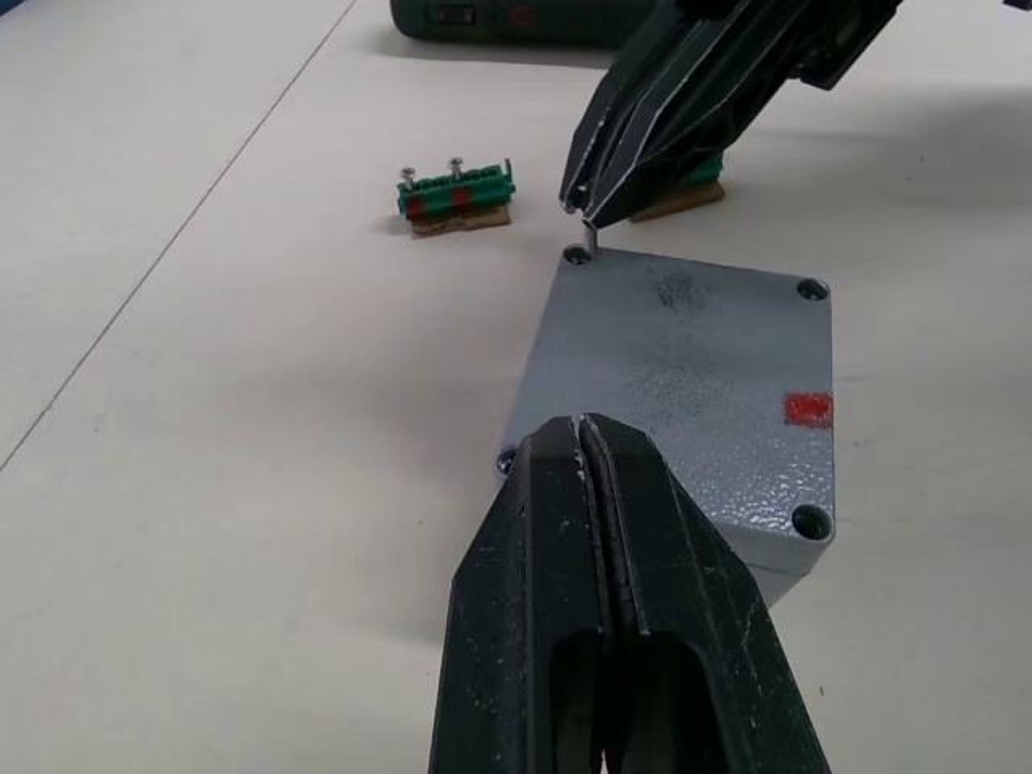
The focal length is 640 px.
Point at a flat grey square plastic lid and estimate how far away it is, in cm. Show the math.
Location: (694, 379)
Edges: (529, 355), (833, 455)
Apparent span = √((833 - 529)² + (455 - 355)²) = 320 px
Real span ≈ 6.6 cm
Depth = focal length · real span / apparent span = 640 · 6.6 / 320 = 13.2 cm
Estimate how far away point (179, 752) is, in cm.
15.1
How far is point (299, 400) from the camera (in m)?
0.211
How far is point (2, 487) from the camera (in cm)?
20.1
